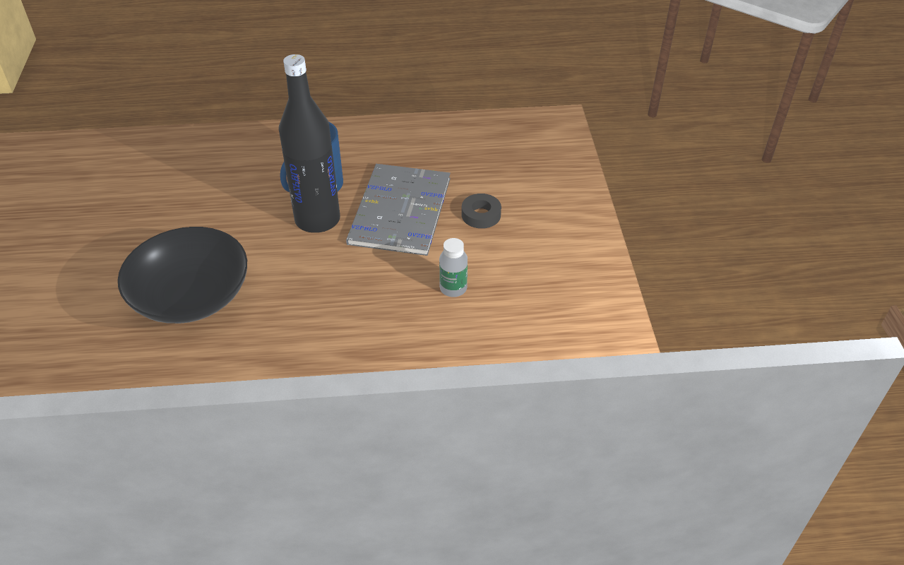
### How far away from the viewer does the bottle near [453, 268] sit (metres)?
Roughly 1.30 m from the viewpoint.

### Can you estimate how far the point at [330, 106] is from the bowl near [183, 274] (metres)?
Around 1.54 m, point to point.

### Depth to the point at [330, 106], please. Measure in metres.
Approximately 2.81 m.

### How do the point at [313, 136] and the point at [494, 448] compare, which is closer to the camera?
The point at [494, 448].

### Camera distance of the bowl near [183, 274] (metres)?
1.37 m or so.

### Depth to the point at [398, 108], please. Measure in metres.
About 2.81 m.

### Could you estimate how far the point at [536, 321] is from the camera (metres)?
Roughly 1.31 m from the viewpoint.

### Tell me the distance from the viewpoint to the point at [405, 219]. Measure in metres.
Close to 1.44 m.

